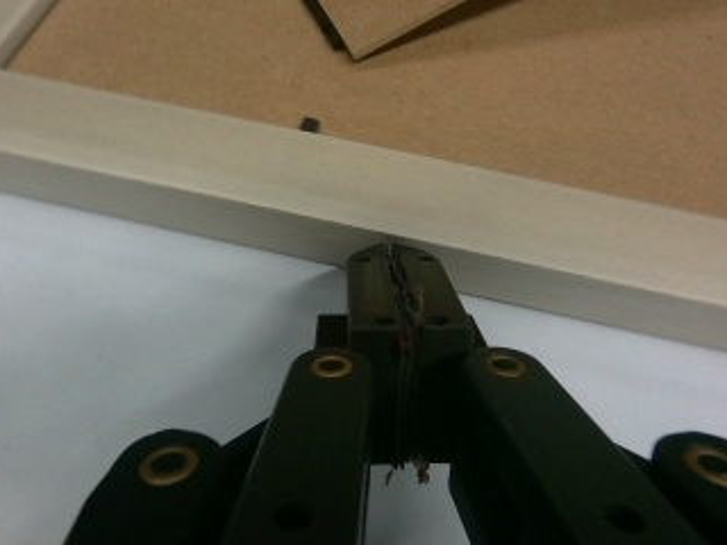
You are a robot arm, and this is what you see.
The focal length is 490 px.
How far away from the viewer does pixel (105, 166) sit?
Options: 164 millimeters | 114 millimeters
114 millimeters
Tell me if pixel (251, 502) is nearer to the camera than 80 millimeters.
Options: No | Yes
Yes
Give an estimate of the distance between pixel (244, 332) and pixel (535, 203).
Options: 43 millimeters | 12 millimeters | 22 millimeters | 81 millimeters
81 millimeters
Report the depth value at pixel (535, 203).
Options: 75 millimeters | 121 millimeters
121 millimeters
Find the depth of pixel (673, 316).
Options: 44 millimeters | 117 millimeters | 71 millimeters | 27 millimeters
117 millimeters
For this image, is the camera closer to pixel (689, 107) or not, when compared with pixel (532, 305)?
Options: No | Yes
No
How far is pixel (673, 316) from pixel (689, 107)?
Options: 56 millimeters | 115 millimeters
115 millimeters
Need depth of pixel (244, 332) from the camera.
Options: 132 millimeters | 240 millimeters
132 millimeters
